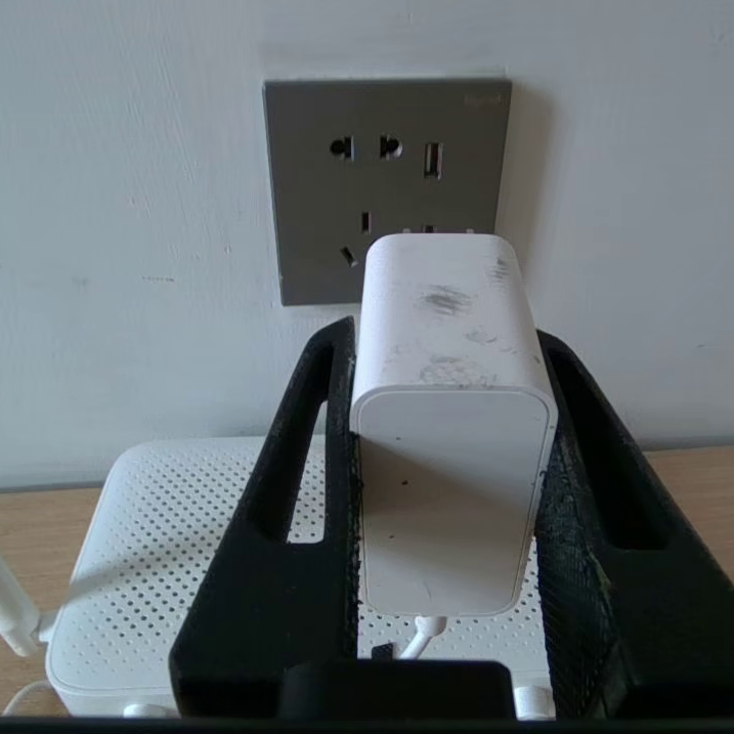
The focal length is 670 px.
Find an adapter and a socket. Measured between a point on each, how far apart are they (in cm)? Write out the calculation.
Adapter: at (450, 405), depth ≈ 9.6 cm
Socket: at (339, 252), depth ≈ 26.1 cm
Difference in the image plane ≈ 5.9 cm
Depth difference = 26.1 − 9.6 = 16.5 cm
Total distance = √(difference in the image plane² + depth difference²) = √(5.9² + 16.5²) = 17.5 cm
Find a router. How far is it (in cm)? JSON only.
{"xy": [155, 551], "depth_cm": 26.3}
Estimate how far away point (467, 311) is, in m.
0.108
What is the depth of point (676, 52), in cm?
23.6
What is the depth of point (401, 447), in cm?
10.1
